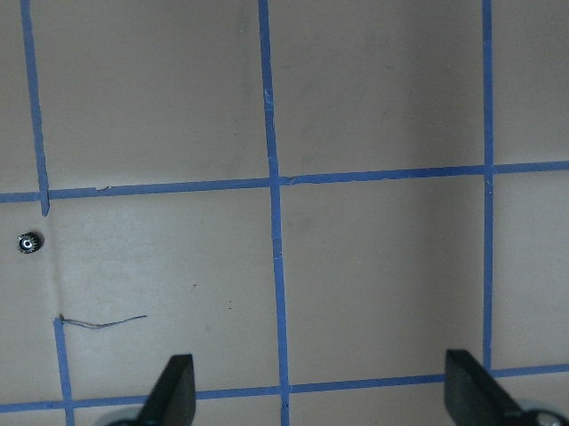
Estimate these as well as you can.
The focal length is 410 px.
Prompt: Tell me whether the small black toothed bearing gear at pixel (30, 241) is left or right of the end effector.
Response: Left.

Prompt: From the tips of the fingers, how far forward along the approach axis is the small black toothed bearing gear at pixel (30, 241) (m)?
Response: 0.279 metres.

